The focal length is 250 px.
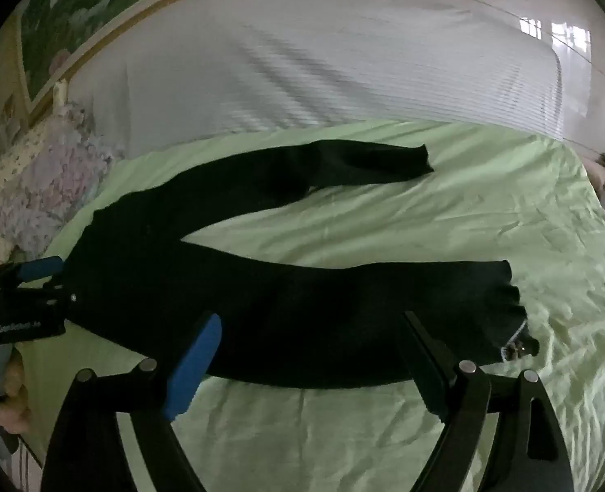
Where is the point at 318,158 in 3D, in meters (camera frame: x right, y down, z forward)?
(0.024, -0.134, 0.369)

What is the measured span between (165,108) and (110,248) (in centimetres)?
34.2

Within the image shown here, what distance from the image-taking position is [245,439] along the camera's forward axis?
0.476 feet

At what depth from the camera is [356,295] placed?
0.20 metres

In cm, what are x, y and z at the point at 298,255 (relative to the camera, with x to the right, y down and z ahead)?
(-0.4, 0.9, 26.0)

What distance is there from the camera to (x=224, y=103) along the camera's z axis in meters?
0.44

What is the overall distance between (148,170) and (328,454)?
1.835 ft

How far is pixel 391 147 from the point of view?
1.138 feet

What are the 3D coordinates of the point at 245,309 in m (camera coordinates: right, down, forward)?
(-0.053, 0.058, 0.224)

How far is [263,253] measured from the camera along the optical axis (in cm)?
27.7

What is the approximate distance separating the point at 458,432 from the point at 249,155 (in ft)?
1.42

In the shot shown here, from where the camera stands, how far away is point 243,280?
248mm

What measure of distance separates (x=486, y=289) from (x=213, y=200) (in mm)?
357

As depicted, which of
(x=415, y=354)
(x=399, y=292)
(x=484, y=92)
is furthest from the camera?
(x=484, y=92)

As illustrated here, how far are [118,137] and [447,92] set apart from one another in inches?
31.49

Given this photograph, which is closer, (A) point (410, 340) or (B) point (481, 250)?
(A) point (410, 340)

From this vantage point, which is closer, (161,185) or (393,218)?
(393,218)

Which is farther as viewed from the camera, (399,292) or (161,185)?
(161,185)

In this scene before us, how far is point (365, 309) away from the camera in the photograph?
190mm

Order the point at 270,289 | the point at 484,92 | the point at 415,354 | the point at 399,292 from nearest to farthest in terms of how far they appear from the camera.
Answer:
the point at 415,354 < the point at 399,292 < the point at 270,289 < the point at 484,92

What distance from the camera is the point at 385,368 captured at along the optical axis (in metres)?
0.16

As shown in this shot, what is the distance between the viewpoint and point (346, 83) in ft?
1.28

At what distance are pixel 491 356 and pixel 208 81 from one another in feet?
1.93
